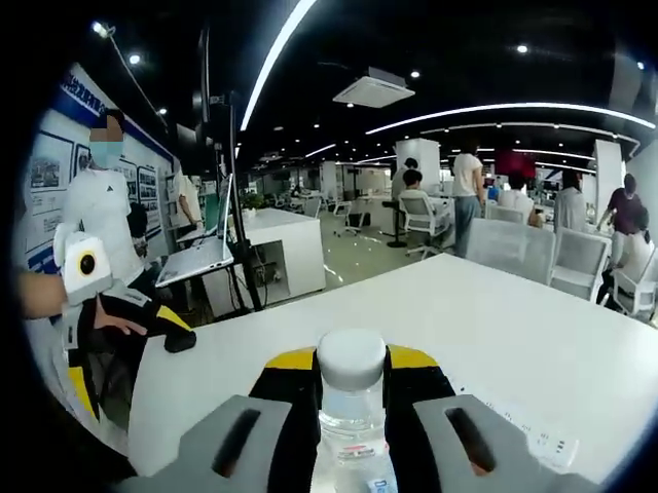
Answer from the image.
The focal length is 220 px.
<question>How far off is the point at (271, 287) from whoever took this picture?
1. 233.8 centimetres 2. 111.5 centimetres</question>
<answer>1</answer>
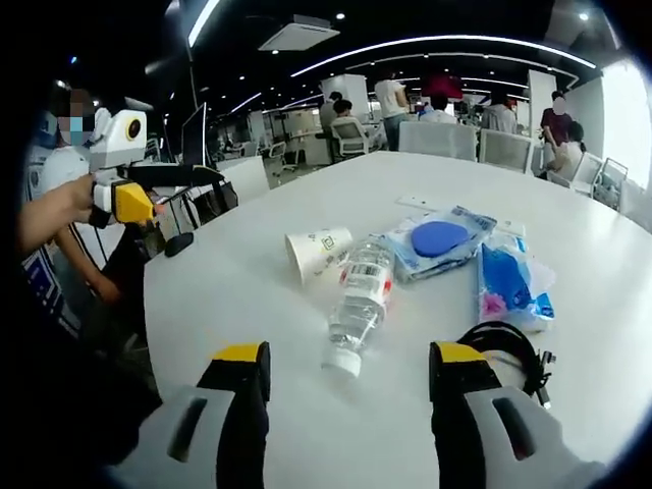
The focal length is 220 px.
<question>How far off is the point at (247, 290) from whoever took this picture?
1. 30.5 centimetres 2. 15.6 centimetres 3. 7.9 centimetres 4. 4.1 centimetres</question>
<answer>1</answer>
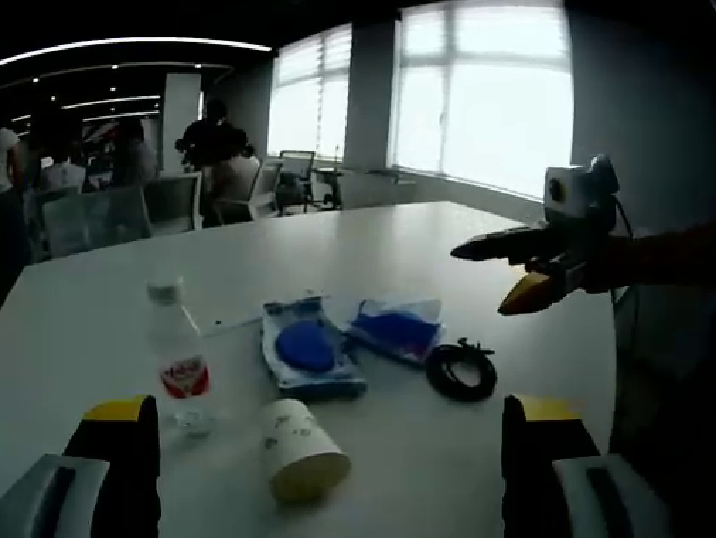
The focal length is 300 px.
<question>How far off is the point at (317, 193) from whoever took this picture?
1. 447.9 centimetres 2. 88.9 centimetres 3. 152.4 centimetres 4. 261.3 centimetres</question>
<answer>4</answer>
